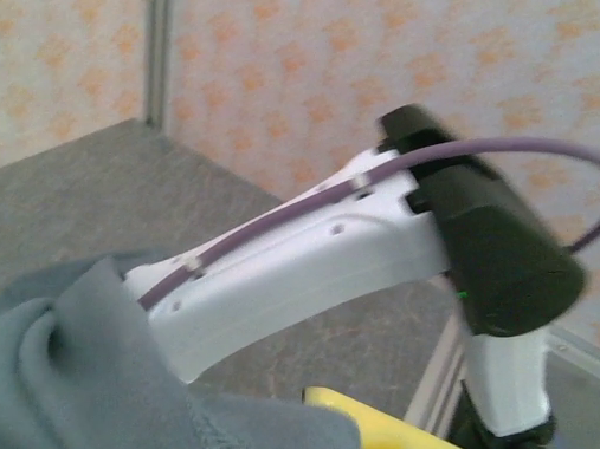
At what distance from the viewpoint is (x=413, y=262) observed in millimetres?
224

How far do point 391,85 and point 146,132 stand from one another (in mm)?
476

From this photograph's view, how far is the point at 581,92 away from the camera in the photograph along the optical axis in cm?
59.0

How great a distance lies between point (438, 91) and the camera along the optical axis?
2.220ft

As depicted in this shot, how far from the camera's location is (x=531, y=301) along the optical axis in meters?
0.23

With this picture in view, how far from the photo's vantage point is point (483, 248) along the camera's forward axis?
0.665ft

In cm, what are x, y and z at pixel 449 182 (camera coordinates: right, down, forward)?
(6.8, -1.9, 21.3)

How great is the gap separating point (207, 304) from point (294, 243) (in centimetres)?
5.3

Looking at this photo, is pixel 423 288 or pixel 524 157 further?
pixel 423 288

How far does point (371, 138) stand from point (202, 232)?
0.31 meters

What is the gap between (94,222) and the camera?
681 millimetres

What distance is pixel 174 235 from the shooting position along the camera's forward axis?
69.9 centimetres

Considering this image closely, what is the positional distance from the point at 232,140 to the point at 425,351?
53.0 centimetres

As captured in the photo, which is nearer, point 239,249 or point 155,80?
point 239,249

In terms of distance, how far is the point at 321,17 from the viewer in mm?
714

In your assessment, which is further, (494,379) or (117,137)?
(117,137)

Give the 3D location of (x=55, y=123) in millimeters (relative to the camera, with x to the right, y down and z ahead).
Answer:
(-410, -169, 778)

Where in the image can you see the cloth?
(65,407)
